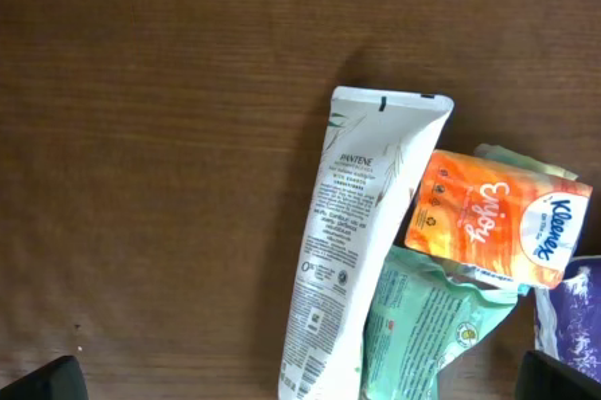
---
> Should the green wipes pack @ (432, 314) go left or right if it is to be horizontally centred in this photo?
left
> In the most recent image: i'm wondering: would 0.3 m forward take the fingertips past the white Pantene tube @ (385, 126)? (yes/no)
yes
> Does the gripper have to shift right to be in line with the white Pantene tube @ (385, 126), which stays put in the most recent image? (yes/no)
yes
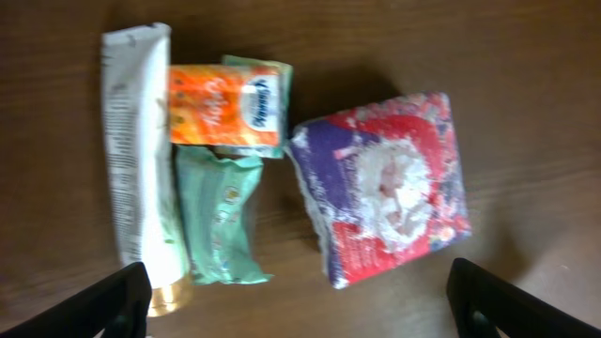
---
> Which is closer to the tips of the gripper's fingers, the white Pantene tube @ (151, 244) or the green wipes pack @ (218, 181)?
green wipes pack
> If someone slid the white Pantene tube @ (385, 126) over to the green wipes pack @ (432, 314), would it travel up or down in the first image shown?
down
